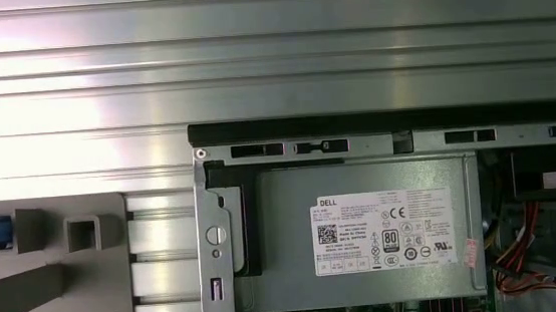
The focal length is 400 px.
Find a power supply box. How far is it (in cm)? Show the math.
Pixel: (370, 234)
Endpoints: (260, 241), (480, 222)
Size in the image = √((480 - 260)² + (241 - 222)²) = 221 px
True size ≈ 12.0 cm
Distance = focal length · true size / size in the image = 400 · 12.0 / 221 = 21.7 cm
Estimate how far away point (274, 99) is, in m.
0.373
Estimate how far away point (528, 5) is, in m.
0.377
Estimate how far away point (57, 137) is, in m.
0.370
